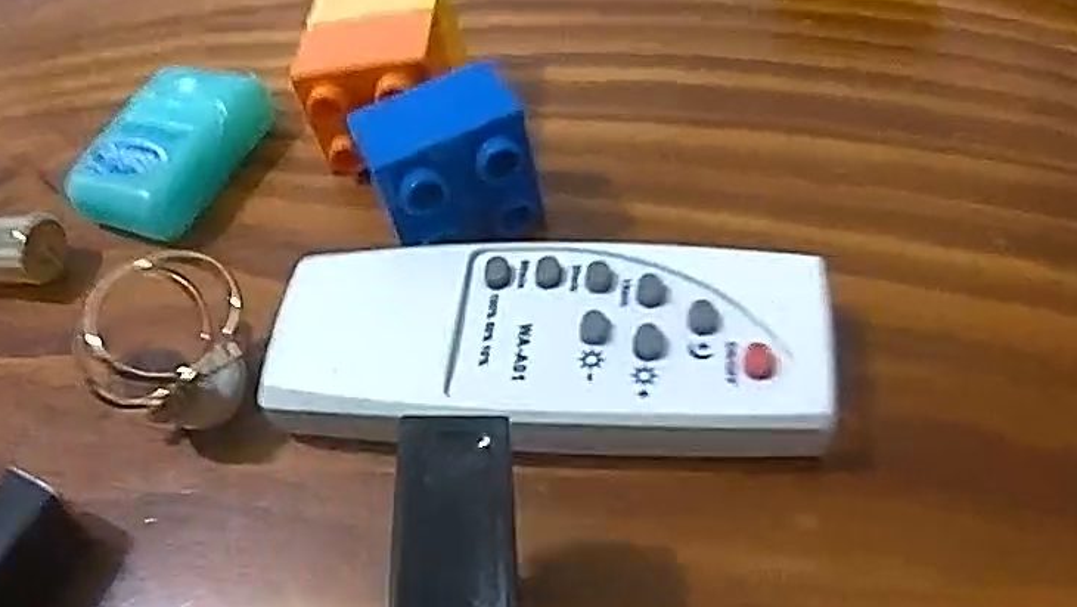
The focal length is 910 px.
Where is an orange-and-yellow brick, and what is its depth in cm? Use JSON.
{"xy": [371, 43], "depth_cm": 18.5}
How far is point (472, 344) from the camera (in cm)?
15.9
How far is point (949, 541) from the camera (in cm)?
13.7
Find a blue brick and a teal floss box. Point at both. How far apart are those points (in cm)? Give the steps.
Blue brick: pixel (452, 154), depth ~ 16.6 cm
Teal floss box: pixel (171, 149), depth ~ 20.6 cm
Gap in the image plane ~ 7.0 cm
Depth gap = 20.6 - 16.6 = 4.0 cm
Distance = sqrt(gap in the image plane**2 + depth gap**2) = sqrt(7.0**2 + 4.0**2) = 8.1 cm
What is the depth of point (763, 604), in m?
0.14
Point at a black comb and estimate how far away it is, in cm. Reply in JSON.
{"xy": [452, 597], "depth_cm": 11.8}
